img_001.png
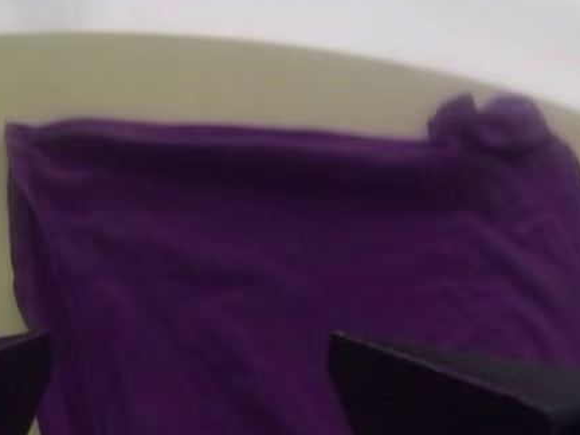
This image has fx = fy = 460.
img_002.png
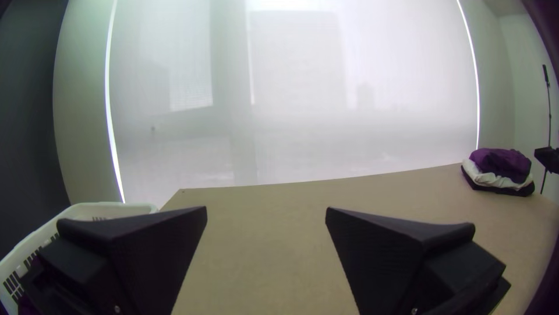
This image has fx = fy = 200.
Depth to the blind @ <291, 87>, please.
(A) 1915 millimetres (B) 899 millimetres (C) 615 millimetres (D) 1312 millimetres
C
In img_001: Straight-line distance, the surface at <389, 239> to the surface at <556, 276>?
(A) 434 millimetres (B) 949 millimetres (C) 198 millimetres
C
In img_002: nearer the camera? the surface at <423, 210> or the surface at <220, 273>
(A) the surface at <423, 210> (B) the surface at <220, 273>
B
